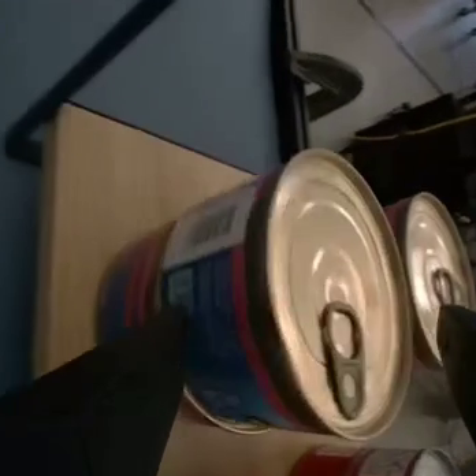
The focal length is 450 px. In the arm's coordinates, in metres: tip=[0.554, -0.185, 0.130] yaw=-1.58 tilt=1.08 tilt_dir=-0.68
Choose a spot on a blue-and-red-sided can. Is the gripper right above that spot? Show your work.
Blue-and-red-sided can: pixel (268, 308)
Where the gripper would land: (287, 330)
Error right in the image ≈ -0.005 m
Error up in the image ≈ 0.005 m
Image right, in the arm's axes = (cos(yaw), sin(yaw)) = (cos(-1.58), sin(-1.58)) = (-0.009, -1.000)
Image up, in the arm's axes = (-sin(yaw), cos(yaw)) = (1.000, -0.009)
Move = error right * image right + error up * image up = -0.005 * (-0.009, -1.000) + 0.005 * (1.000, -0.009) = (0.005, 0.005) m
New position = tip + move = (0.554, -0.185) + (0.005, 0.005) = (0.559, -0.180) m
Distance to move = sqrt(0.005^2 + 0.005^2) = 0.007 m
Lined up (within 0.02 m)? 0.007 < 0.02, so yes
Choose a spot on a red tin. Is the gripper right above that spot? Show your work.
Red tin: pixel (379, 471)
Where the gripper would land: (287, 330)
Error right in the image ≈ 0.114 m
Error up in the image ≈ -0.040 m
Image right, in the arm's axes = (cos(yaw), sin(yaw)) = (cos(-1.58), sin(-1.58)) = (-0.009, -1.000)
Image up, in the arm's axes = (-sin(yaw), cos(yaw)) = (1.000, -0.009)
Move = error right * image right + error up * image up = 0.114 * (-0.009, -1.000) + (-0.040) * (1.000, -0.009) = (-0.041, -0.114) m
New position = tip + move = (0.554, -0.185) + (-0.041, -0.114) = (0.513, -0.299) m
Distance to move = sqrt((-0.041)^2 + (-0.114)^2) = 0.121 m
Lined up (within 0.02 m)? 0.121 >= 0.02, so no
